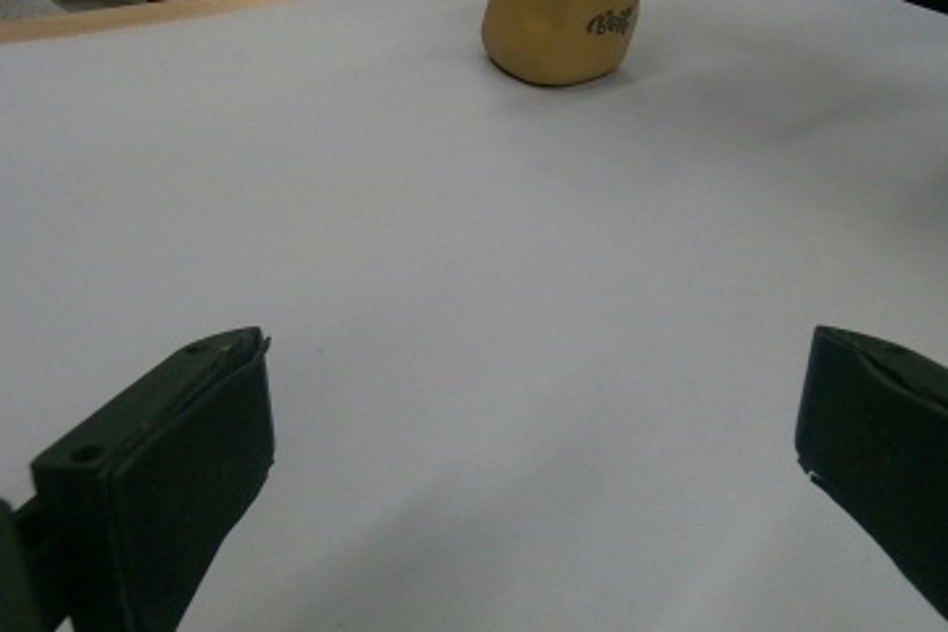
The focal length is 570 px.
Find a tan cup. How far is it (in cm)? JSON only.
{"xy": [556, 40], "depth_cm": 28.7}
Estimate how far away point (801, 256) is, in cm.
22.4
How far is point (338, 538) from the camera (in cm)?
13.2
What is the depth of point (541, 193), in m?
0.238
